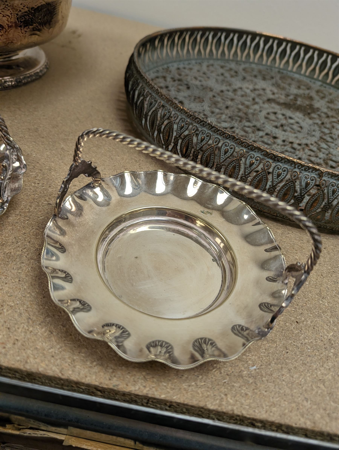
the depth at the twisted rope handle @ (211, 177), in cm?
36.4 centimeters
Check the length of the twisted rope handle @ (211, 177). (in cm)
16.0 centimeters
